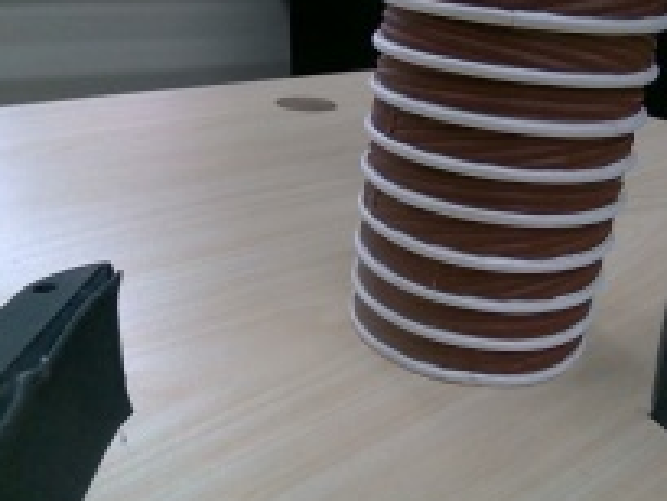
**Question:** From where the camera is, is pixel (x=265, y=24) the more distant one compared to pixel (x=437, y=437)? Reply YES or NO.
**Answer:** YES

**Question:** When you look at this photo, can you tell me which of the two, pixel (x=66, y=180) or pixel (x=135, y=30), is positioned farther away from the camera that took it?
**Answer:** pixel (x=135, y=30)

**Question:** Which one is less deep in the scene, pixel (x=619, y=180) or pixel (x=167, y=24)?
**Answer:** pixel (x=619, y=180)

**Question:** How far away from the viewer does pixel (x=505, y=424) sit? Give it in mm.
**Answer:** 214 millimetres

